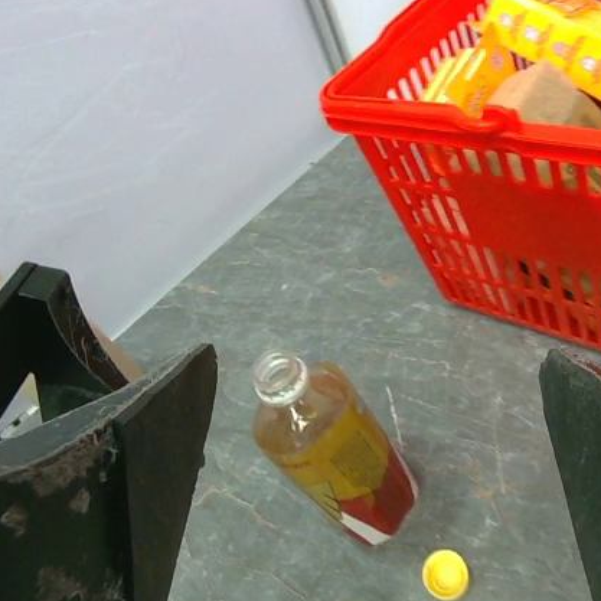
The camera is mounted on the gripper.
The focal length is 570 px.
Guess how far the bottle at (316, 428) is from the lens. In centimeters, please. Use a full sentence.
The bottle at (316, 428) is at a depth of 32.3 cm.
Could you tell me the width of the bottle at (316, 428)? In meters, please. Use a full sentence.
The bottle at (316, 428) measures 0.062 m across.
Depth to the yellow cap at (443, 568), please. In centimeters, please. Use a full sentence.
Relative to the camera, the yellow cap at (443, 568) sits at a depth of 38.3 cm.
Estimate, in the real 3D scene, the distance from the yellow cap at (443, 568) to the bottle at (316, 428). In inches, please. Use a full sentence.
The bottle at (316, 428) lies at a distance from the yellow cap at (443, 568) of about 5.8 in.
